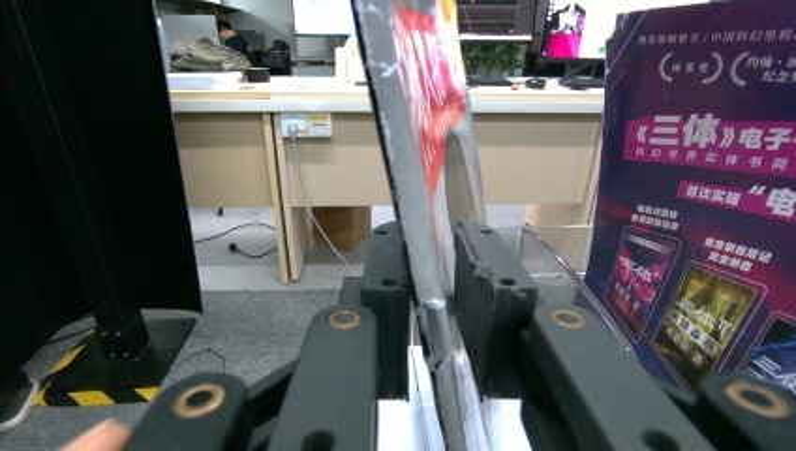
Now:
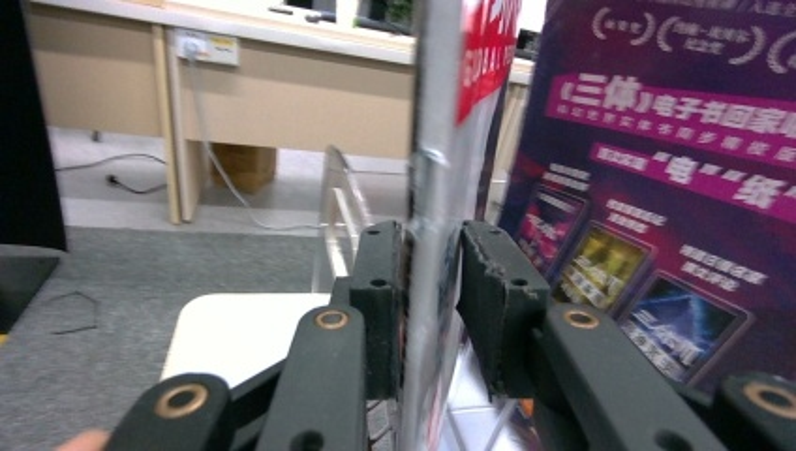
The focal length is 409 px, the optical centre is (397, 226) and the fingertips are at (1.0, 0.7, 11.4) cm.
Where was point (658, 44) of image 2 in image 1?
[732, 80]
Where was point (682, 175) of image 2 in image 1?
[784, 207]
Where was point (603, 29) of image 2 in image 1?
[670, 72]
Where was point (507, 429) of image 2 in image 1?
out of view
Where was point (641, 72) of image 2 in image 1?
[718, 108]
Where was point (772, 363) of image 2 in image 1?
out of view
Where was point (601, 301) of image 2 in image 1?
[713, 347]
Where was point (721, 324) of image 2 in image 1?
out of view
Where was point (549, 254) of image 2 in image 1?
[647, 297]
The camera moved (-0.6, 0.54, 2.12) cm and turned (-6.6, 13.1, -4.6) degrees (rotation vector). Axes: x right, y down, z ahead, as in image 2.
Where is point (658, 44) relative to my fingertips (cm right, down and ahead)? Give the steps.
Same point in image 1: (732, 80)
Lens distortion: small
Corrected for the turn = (732, 80) rotated by (6.6, -13.1, 4.6) degrees = (619, 72)
Parallax in x = 619 - 658 = -39 px
Pixels from centre = 619 - 397 = 222 px
Depth = (focal length * move right - pixels from centre * move ahead) / parallax = (409 * (-0.6) - 222 * 2.12) / (-39) = (-245.4 - 470.64) / (-39) = -716.04 / (-39) = 18.4 cm
Right of the camera: about 11.9 cm
Down from the camera: about -8.3 cm
From the fingertips = (right, down, depth) - fingertips = (11.9, -8.3, 18.4) - (1.0, 0.7, 11.4) = (10.9, -9.0, 7.0) cm
Between the fingers? no
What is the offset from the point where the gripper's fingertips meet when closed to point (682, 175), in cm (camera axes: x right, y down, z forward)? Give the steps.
Same point in image 1: (784, 207)
Lens distortion: small
Corrected for the turn = (784, 207) rotated by (6.6, -13.1, 4.6) degrees = (640, 189)
Parallax in x = 640 - 682 = -42 px
Pixels from centre = 640 - 397 = 243 px
Depth = (focal length * move right - pixels from centre * move ahead) / parallax = (409 * (-0.6) - 243 * 2.12) / (-42) = (-245.4 - 515.16) / (-42) = -760.56 / (-42) = 18.1 cm
Right of the camera: about 12.8 cm
Down from the camera: about -2.3 cm
From the fingertips = (right, down, depth) - fingertips = (12.8, -2.3, 18.1) - (1.0, 0.7, 11.4) = (11.8, -3.0, 6.7) cm
Between the fingers? no
